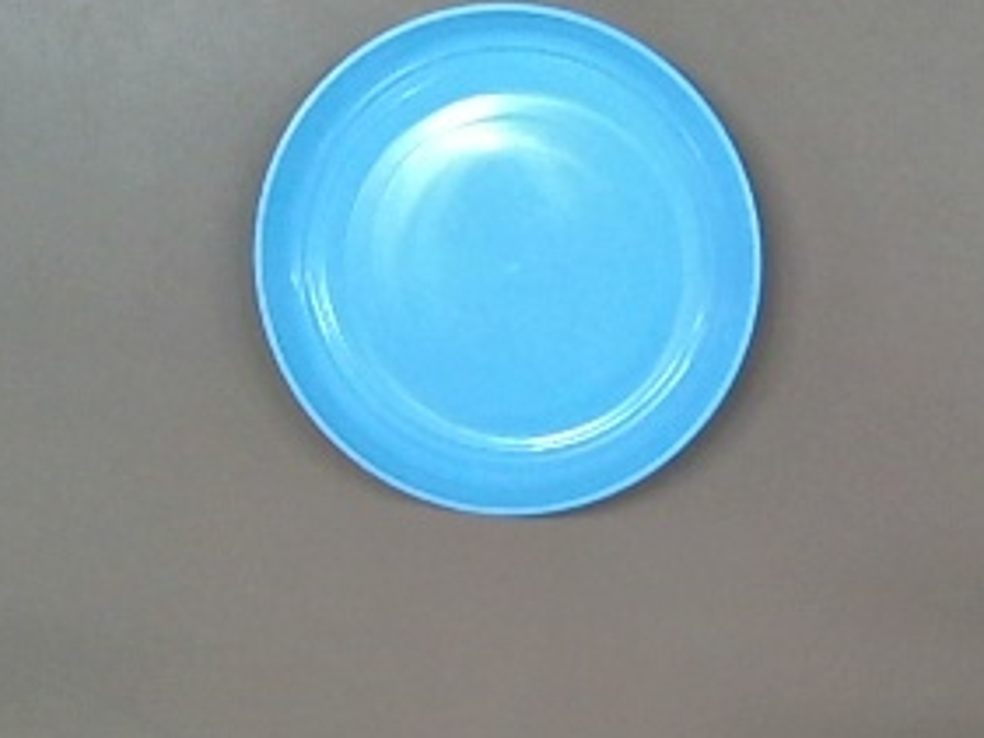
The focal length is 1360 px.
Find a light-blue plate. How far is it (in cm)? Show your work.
Position in the image: (506, 229)
Edges: (506, 5), (506, 512)
Size in pixels = 512 − 5 = 507 px
Actual size ≈ 20.0 cm
Distance from the camera = focal length × actual size / size in pixels = 1360 × 20.0 / 507 = 53.6 cm
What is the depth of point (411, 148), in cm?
53.9
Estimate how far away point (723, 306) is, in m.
0.54
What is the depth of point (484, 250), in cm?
54.7
